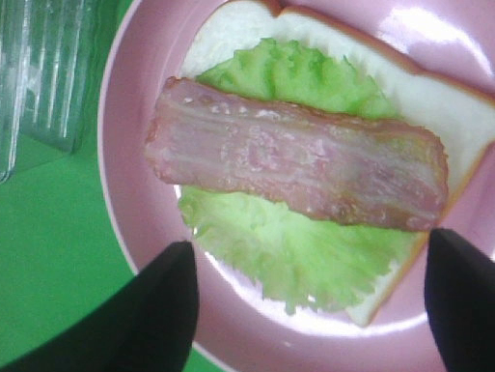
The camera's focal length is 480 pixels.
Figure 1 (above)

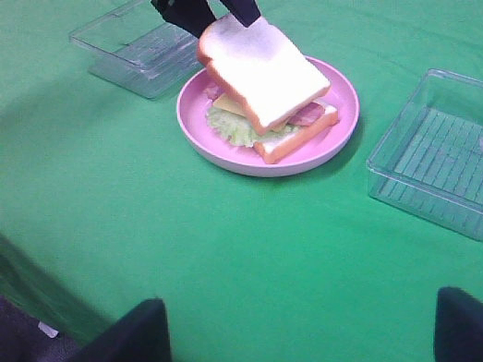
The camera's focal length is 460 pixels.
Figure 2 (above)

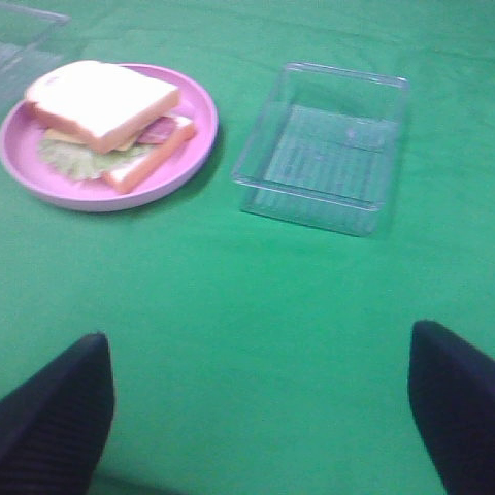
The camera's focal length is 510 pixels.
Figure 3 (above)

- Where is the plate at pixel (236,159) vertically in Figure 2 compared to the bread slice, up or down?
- Down
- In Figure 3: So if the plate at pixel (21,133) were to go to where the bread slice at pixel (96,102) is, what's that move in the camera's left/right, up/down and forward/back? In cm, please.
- Right by 7.9 cm, up by 2.6 cm, back by 1.9 cm
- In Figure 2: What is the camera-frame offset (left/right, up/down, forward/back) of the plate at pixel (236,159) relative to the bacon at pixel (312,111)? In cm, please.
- Left by 8.2 cm, down by 5.6 cm, back by 2.1 cm
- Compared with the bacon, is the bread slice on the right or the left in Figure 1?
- Right
